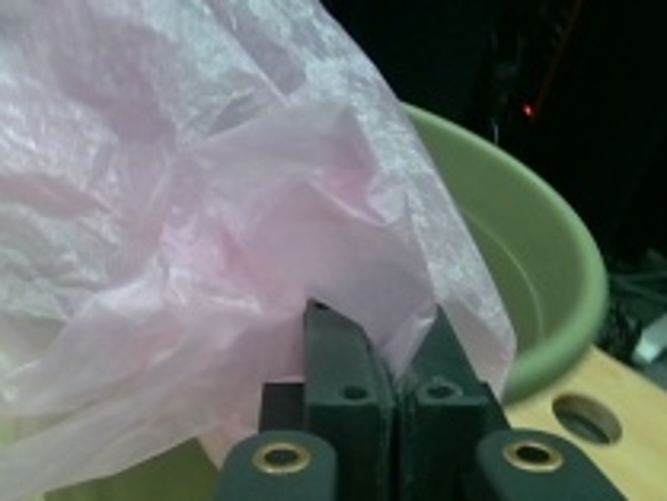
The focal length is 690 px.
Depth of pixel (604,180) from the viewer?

That's 69.5 inches.

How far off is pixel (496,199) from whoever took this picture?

The camera is 11.8 inches from pixel (496,199).

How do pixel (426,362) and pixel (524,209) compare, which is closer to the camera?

Looks like pixel (426,362).

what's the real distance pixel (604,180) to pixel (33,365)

approx 71.2 inches

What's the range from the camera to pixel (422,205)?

It's about 4.7 inches away.

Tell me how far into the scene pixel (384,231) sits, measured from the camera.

Roughly 4.3 inches from the viewpoint.

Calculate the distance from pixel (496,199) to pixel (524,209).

My estimate is 0.7 inches.

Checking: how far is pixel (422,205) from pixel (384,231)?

Best guess: 0.5 inches.

